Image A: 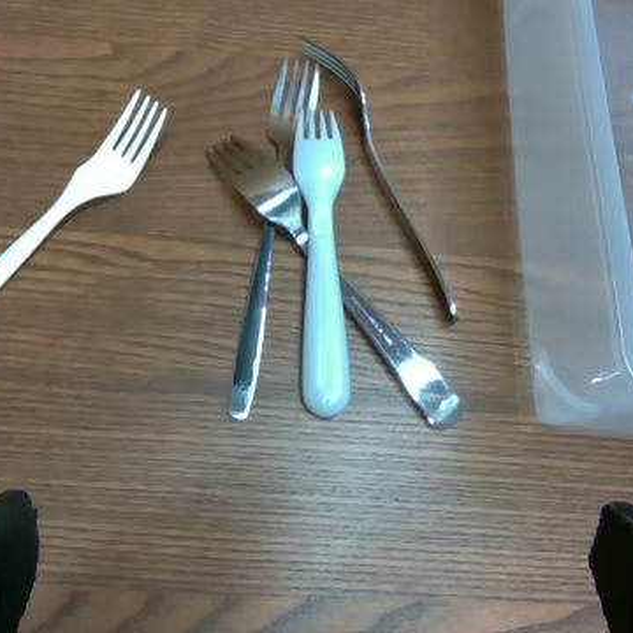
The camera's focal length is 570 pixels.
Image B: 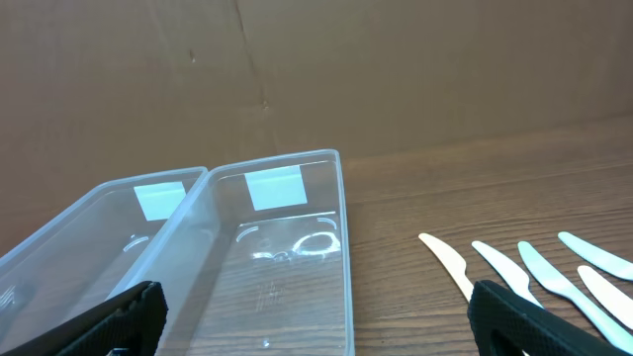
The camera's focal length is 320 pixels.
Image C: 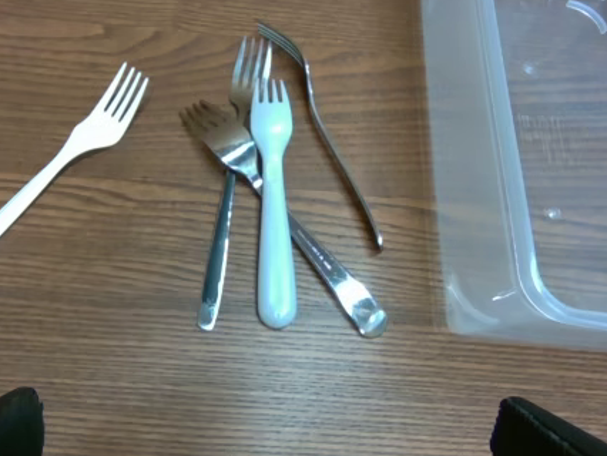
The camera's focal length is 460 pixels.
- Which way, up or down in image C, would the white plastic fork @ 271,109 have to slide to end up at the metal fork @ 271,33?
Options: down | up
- up
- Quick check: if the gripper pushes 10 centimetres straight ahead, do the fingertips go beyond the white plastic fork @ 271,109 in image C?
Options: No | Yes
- No
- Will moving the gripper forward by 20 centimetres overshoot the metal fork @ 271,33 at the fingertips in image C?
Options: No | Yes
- No
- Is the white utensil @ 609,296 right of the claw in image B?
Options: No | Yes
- Yes
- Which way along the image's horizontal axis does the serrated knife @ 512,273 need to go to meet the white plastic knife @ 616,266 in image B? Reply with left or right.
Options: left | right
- right
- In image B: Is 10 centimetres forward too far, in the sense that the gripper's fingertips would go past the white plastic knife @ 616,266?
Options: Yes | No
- No
